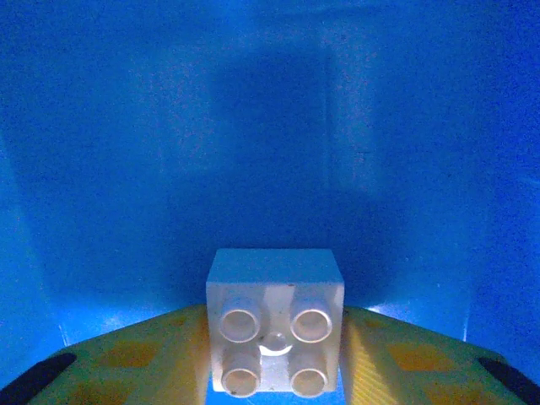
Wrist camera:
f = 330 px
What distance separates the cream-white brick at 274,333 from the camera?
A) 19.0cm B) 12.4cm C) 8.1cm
C) 8.1cm
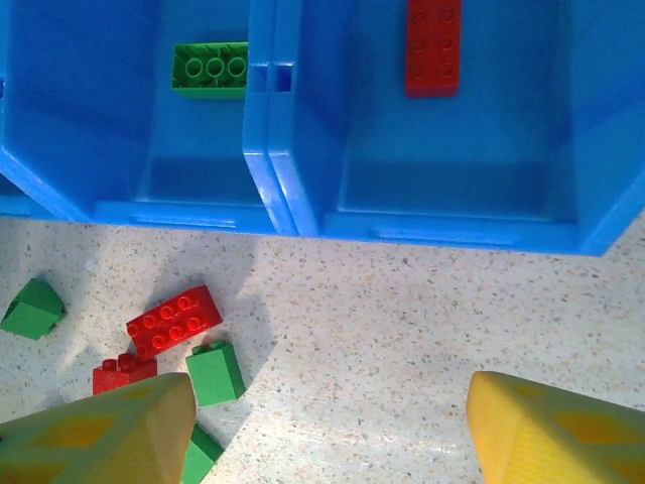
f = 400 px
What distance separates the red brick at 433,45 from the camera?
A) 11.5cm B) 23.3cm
B) 23.3cm
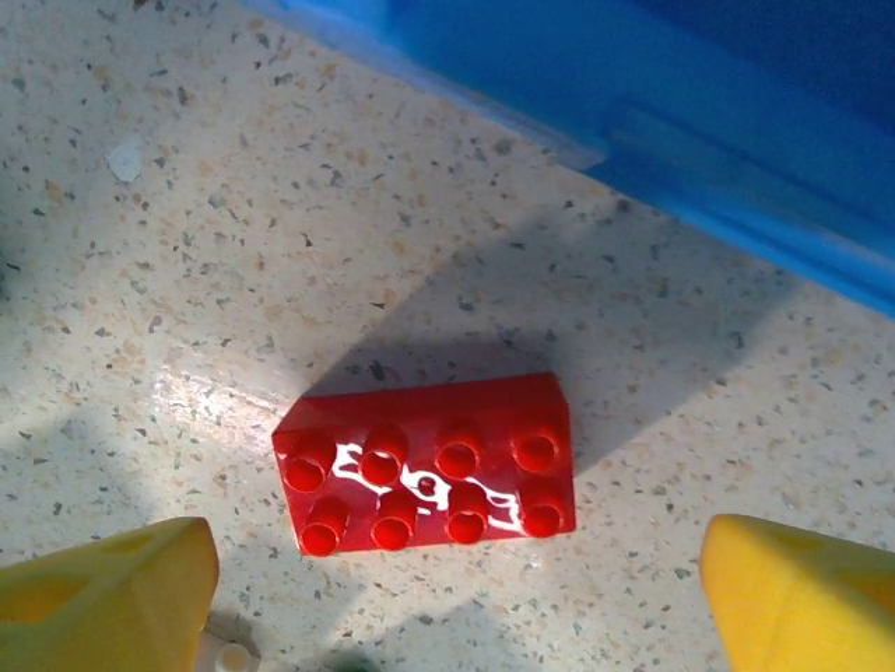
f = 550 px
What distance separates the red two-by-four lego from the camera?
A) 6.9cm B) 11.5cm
B) 11.5cm
